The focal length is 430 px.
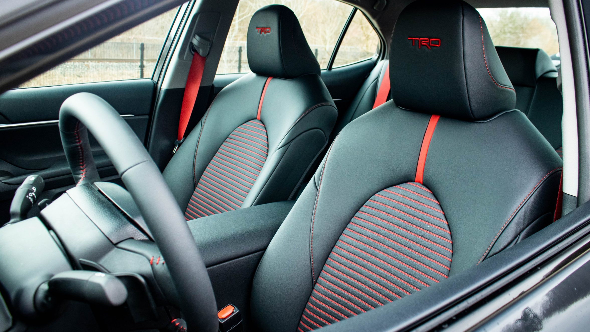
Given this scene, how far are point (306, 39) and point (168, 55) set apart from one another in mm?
762

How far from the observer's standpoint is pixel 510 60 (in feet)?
8.61

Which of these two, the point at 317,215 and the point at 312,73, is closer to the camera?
the point at 317,215

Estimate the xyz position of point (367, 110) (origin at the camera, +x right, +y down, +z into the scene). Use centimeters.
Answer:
(48, -37, 288)

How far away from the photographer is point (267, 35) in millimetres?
1932

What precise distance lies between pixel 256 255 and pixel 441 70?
2.43 feet

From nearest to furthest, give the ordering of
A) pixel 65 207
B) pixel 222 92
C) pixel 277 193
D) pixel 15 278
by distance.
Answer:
pixel 15 278, pixel 65 207, pixel 277 193, pixel 222 92

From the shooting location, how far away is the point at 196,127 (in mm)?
2069

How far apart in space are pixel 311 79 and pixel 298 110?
8.9 inches

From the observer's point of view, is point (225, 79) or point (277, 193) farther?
point (225, 79)

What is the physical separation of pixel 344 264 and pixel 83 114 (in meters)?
0.74

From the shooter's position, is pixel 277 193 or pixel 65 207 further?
pixel 277 193

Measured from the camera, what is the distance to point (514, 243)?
0.92 m

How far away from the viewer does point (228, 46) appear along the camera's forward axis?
8.03 feet

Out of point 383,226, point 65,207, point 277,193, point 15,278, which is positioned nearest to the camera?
point 15,278

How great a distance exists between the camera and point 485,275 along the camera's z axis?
24.7 inches

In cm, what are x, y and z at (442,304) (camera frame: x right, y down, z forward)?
(19, 18, 56)

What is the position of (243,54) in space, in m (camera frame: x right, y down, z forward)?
(-0.30, -0.66, 2.58)

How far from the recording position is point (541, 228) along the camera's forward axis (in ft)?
3.13

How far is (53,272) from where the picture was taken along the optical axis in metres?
0.74

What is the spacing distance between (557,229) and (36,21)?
32.1 inches

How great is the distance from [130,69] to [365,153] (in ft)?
4.65

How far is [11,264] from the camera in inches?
28.6
